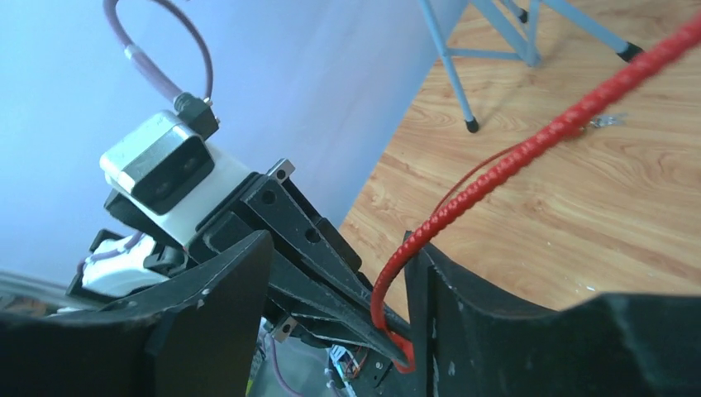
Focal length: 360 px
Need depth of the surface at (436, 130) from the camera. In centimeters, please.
around 70.4 centimeters
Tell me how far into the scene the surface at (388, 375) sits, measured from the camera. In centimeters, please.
around 53.5 centimeters
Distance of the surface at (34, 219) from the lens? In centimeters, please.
around 64.6 centimeters
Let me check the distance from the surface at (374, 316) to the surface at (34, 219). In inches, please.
around 29.9 inches
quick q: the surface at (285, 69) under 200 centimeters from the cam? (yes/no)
yes
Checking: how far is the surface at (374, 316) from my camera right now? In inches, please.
around 6.6 inches
